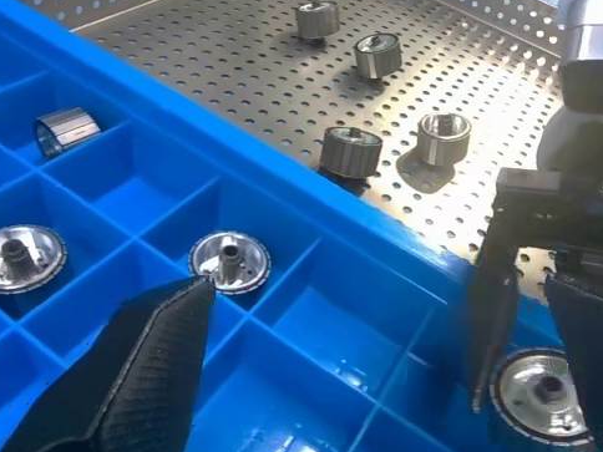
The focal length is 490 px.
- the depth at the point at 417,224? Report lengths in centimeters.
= 29.3
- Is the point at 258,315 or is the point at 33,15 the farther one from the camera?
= point at 33,15
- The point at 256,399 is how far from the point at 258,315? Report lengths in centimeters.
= 3.3
